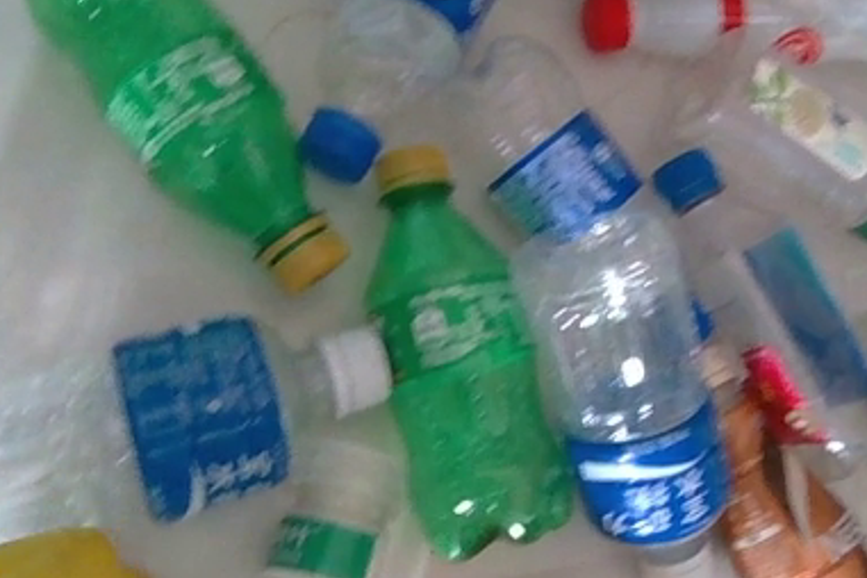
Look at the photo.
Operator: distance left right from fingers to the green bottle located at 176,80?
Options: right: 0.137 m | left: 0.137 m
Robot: left: 0.137 m
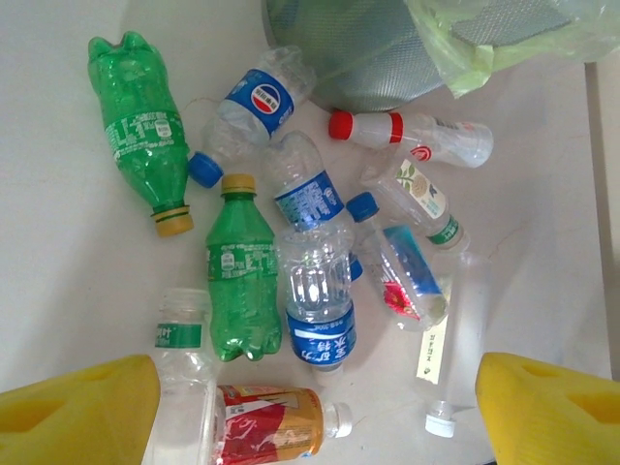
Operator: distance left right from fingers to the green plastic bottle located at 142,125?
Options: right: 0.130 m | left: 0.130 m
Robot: left: 0.130 m
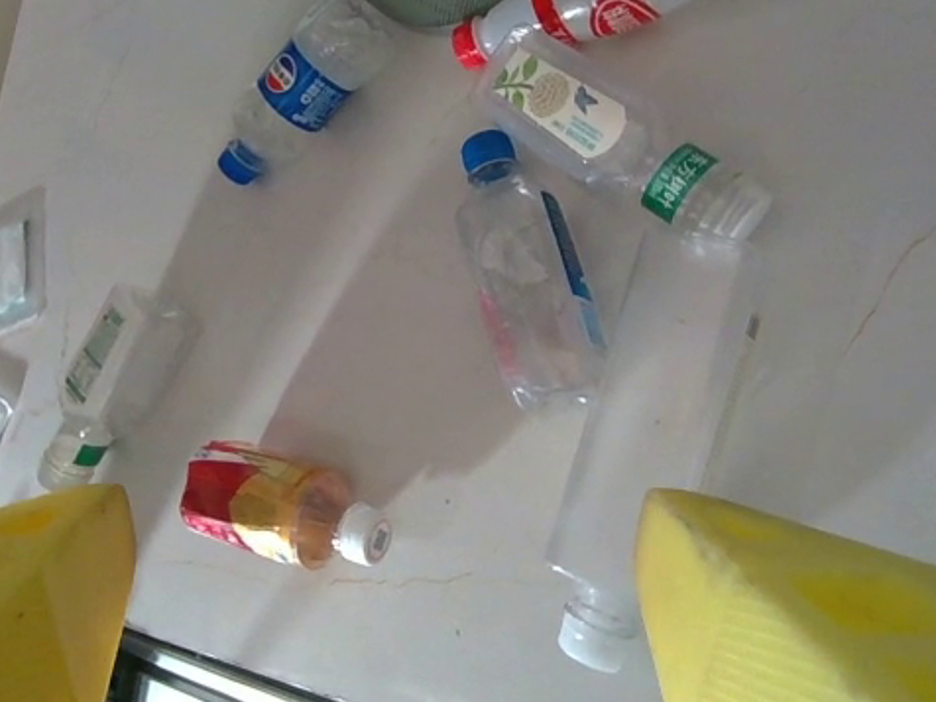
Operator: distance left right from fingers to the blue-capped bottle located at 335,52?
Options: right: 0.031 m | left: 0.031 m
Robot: left: 0.031 m
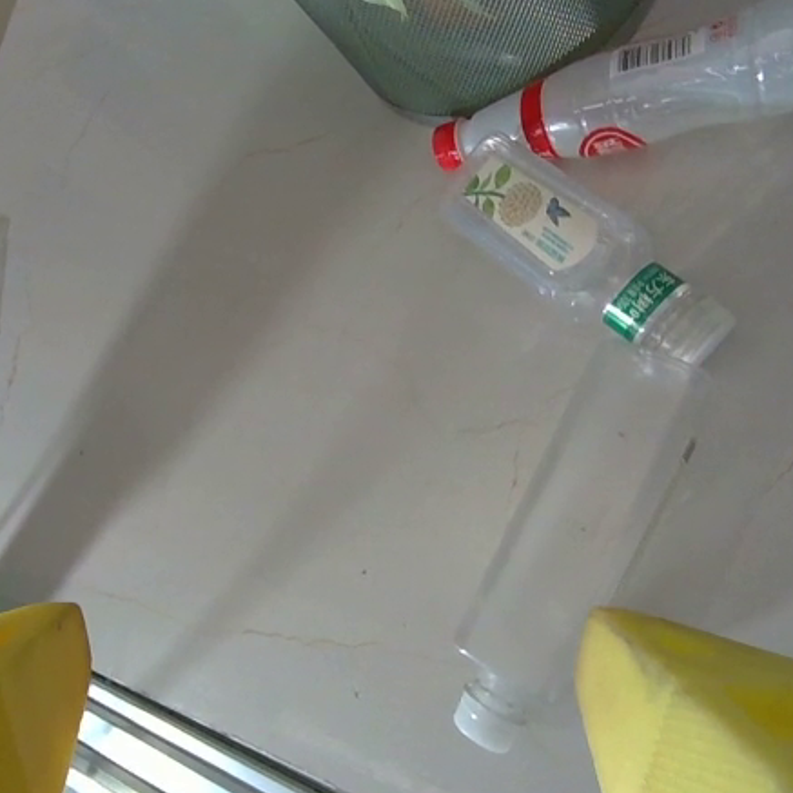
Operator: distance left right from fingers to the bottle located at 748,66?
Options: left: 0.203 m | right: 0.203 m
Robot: right: 0.203 m
